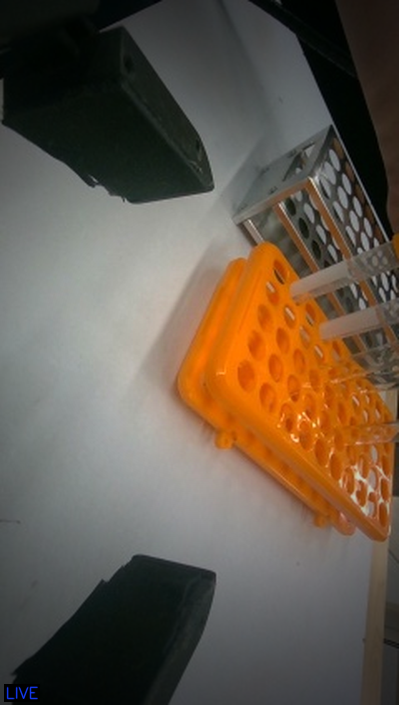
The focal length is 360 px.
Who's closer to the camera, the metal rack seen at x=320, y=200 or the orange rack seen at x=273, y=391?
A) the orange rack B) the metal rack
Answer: A
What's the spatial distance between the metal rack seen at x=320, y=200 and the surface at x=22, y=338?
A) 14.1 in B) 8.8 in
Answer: B
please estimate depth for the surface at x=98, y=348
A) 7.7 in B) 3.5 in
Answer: A
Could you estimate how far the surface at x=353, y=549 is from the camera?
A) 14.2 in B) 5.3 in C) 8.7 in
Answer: A
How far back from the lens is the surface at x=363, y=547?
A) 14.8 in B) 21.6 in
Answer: A
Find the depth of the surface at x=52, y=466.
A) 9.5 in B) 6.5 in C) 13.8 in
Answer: B
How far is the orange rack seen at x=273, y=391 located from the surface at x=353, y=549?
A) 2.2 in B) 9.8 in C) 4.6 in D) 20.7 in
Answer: B
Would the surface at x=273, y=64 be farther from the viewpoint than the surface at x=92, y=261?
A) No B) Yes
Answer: B
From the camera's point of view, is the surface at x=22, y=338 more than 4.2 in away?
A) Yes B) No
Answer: A
